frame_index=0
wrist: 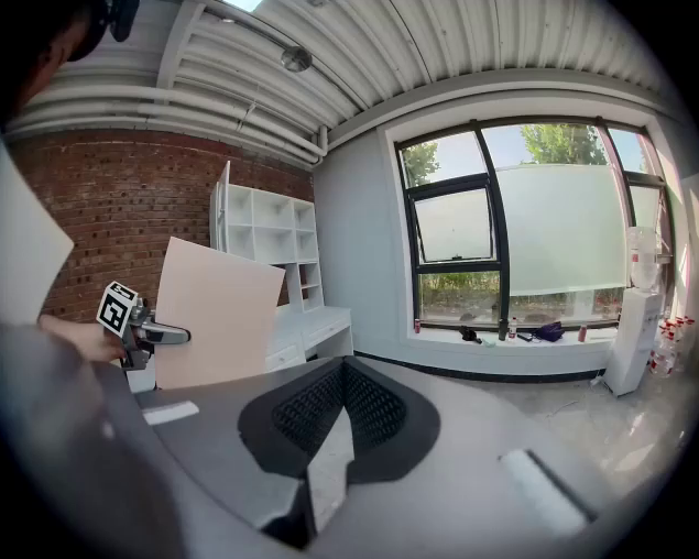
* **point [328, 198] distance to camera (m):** 1.99
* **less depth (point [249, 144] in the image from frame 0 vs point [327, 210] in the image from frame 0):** point [249, 144] in the image from frame 0
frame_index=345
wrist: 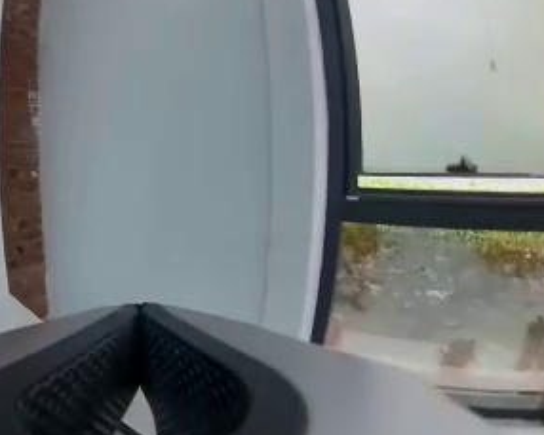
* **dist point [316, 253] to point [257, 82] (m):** 0.43
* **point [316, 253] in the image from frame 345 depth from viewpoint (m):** 0.76
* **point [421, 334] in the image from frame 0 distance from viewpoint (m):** 1.67
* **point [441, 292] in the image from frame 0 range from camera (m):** 1.72
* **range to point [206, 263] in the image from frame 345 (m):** 0.76
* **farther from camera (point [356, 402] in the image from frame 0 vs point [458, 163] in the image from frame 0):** point [458, 163] in the image from frame 0
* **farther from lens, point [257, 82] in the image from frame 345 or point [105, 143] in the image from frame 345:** point [105, 143] in the image from frame 345
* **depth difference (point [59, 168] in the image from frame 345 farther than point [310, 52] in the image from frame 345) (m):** 0.33
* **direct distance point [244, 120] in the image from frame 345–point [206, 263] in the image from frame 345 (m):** 0.38
